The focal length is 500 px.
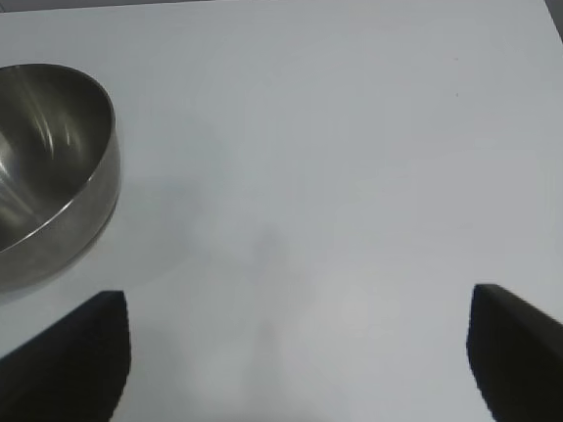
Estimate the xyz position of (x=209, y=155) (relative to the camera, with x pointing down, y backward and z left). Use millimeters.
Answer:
(-52, -467, 67)

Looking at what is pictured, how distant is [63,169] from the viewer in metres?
0.46

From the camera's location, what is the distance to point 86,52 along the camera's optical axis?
0.58 m

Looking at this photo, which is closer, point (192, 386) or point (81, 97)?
point (192, 386)

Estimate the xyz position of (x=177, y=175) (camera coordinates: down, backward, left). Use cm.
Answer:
(-3.2, -45.3, 9.3)

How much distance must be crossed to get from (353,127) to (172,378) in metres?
0.27

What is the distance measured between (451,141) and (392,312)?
183 millimetres

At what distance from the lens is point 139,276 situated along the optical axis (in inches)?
15.34

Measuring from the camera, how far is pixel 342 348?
0.34 m

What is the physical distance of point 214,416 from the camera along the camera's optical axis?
0.32 meters

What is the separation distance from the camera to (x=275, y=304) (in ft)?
1.20

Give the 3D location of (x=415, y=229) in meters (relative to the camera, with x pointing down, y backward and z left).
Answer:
(0.015, -0.398, -0.106)

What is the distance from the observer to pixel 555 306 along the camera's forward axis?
0.35 meters

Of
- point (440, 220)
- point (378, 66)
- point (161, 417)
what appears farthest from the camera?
point (378, 66)

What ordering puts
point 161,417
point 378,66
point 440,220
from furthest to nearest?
1. point 378,66
2. point 440,220
3. point 161,417

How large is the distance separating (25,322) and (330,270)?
0.737ft

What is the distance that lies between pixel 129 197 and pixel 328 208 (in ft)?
0.57

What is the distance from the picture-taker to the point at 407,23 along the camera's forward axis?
1.874 feet

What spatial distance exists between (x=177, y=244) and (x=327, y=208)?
126mm

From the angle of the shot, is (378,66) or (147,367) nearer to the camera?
(147,367)

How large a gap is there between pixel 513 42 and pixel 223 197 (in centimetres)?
35.8

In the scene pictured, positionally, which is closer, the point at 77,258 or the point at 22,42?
the point at 77,258

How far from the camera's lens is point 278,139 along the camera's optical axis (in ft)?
1.55
